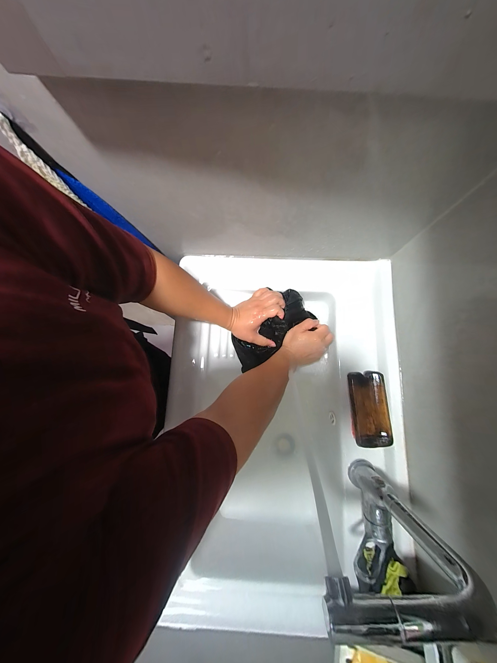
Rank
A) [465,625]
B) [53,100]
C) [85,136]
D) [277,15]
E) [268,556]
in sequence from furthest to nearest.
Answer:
[268,556] → [85,136] → [53,100] → [465,625] → [277,15]

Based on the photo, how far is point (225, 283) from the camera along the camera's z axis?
49.3 cm

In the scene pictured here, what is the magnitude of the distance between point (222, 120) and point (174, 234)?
0.243m

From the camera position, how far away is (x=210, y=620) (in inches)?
14.57

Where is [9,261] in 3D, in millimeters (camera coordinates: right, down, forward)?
(-169, -50, 150)

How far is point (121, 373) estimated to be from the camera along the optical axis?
23.9 centimetres

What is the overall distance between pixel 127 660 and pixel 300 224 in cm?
49.0

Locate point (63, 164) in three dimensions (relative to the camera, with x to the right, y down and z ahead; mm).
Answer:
(-245, -220, 281)

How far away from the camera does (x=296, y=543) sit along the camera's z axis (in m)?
0.452

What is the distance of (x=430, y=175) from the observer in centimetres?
27.5

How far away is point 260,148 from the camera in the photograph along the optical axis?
23.6cm

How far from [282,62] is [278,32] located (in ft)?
0.047

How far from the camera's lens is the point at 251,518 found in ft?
1.657

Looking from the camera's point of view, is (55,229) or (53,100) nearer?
(55,229)

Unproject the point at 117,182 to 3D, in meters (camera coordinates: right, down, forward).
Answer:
(-0.189, -0.215, 0.306)

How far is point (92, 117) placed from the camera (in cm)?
22.4

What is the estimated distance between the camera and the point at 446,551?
0.225m

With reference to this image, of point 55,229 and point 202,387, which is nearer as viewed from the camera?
point 55,229

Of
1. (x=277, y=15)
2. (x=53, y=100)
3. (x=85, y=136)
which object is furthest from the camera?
(x=85, y=136)

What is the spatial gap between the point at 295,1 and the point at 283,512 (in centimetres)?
74.8

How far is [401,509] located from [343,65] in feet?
1.581

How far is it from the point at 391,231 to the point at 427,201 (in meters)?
0.071
